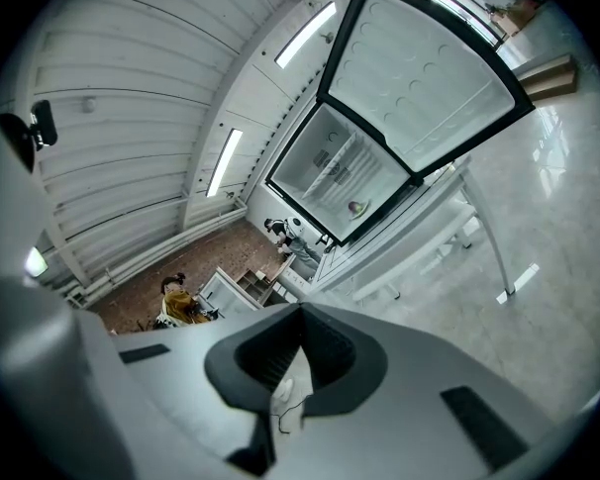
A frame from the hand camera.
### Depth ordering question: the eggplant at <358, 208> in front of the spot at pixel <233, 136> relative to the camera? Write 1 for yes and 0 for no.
1

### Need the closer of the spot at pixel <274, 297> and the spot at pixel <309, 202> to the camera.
Pretty sure it's the spot at pixel <309, 202>.

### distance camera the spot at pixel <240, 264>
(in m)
The depth is 3.27 m.

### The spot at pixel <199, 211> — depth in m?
Estimated at 2.82 m.

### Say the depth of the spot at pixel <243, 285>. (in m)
It's roughly 2.98 m from the lens.

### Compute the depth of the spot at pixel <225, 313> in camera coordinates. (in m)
It's 1.82 m away.

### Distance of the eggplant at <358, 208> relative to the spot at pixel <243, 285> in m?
Somewhere around 2.98 m.

